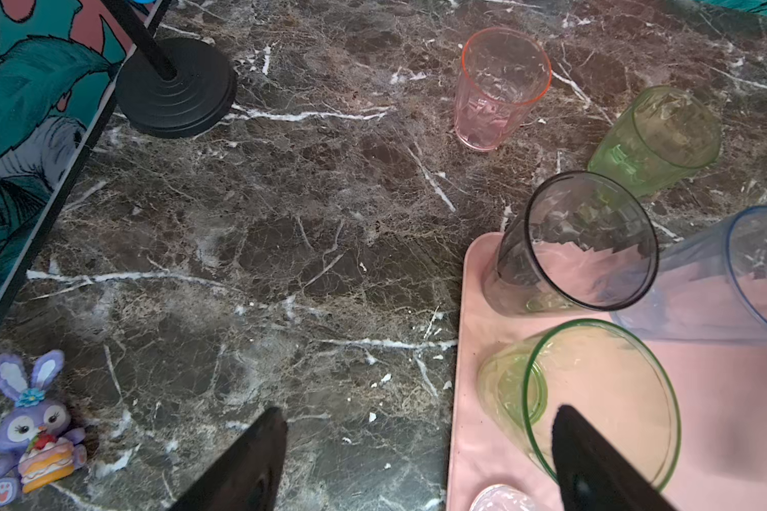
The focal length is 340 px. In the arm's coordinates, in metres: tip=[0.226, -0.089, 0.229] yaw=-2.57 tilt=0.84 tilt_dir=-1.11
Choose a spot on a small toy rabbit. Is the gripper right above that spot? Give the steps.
Small toy rabbit: pixel (43, 452)
Going straight down, the gripper lands at: (381, 389)
Gap right in the picture ≈ -0.229 m
Gap up in the picture ≈ -0.032 m
Picture right, in the arm's axes = (cos(yaw), sin(yaw)) = (cos(-2.57), sin(-2.57)) = (-0.841, -0.541)
Picture up, in the arm's axes = (-sin(yaw), cos(yaw)) = (0.541, -0.841)
Move = gap right × picture right + gap up × picture up = -0.229 × (-0.841, -0.541) + (-0.032) × (0.541, -0.841) = (0.175, 0.151) m
Goal = tip + move = (0.226, -0.089) + (0.175, 0.151) = (0.401, 0.062) m
Length of the move = √(0.175² + 0.151²) = 0.231 m
Lined up (within 0.02 m)? 0.231 ≥ 0.02, so no
